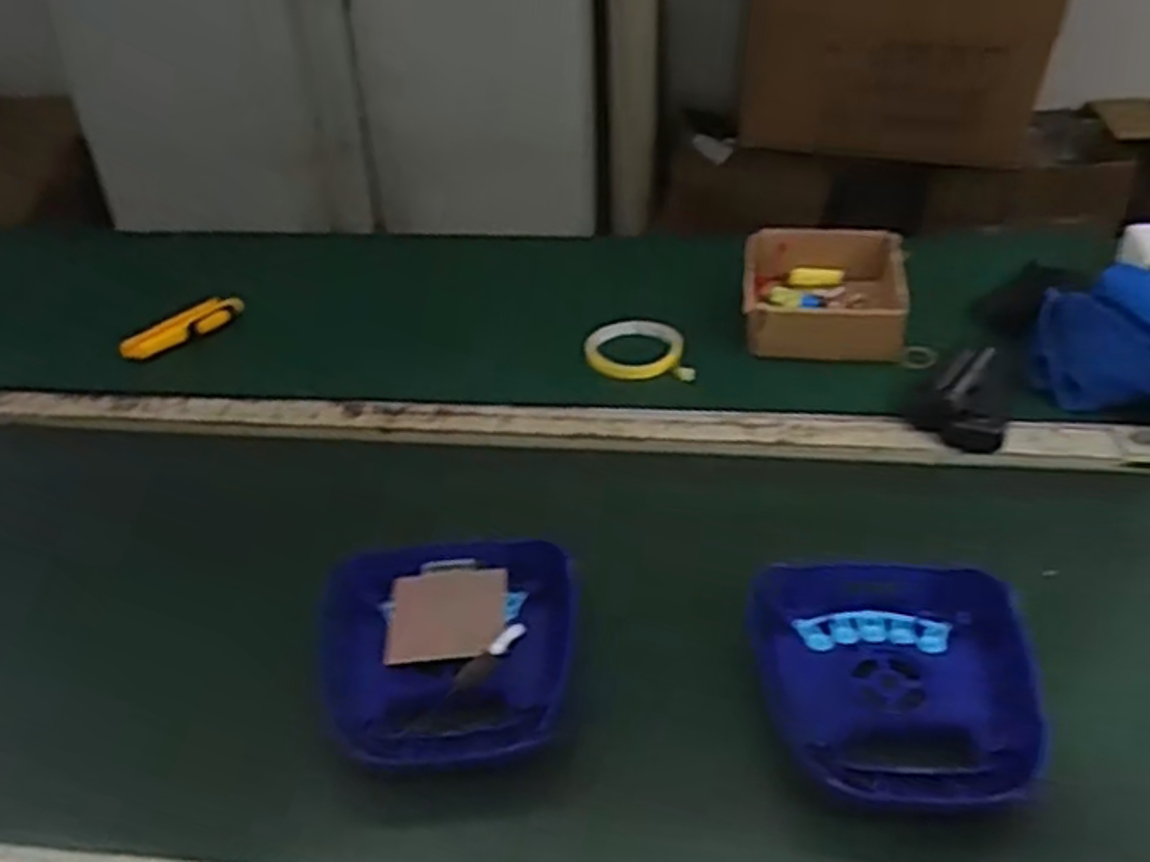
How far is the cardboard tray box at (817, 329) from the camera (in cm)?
99.9
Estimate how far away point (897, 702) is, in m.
0.61
